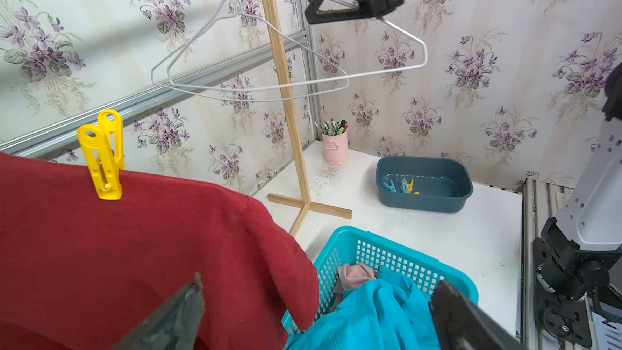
distance left right from fingers to the yellow clothespin at x=105, y=165? left: 13.3 cm
distance left right from fingers to the teal basket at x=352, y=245? right: 7.6 cm
If the end effector travels 10 cm straight along where it's pointed, does it stop short of the teal basket? Write 1 for yes and 0 for no. 1
Give the along-axis distance from the fingertip plane to the yellow clothespin at x=105, y=165. 6.8 cm
